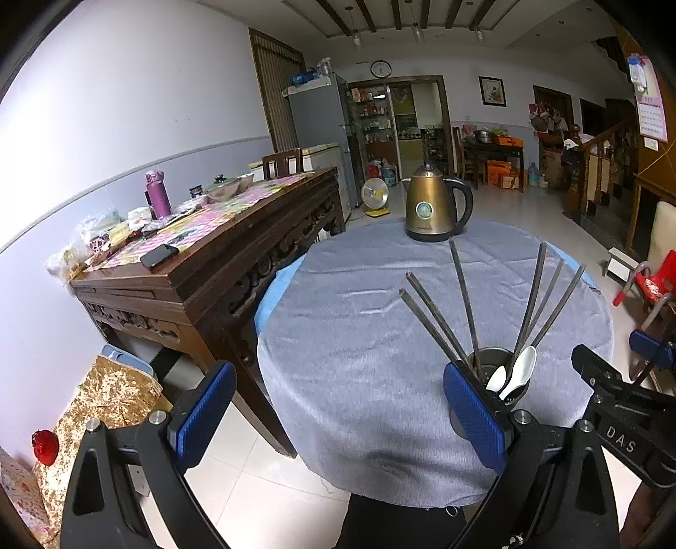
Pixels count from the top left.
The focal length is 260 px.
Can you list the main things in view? There is a kettle, a cup of chopsticks and white spoons, a round table with a grey cloth, a carved sideboard, a purple bottle, a fridge, a wall clock and a staircase.
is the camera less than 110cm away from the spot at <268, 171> No.
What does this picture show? A home interior with a cloth-covered round table beside a carved wooden sideboard, seen past black and blue gripper jaws.
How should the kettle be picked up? By its black handle, keeping it upright.
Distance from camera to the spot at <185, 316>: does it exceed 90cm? No.
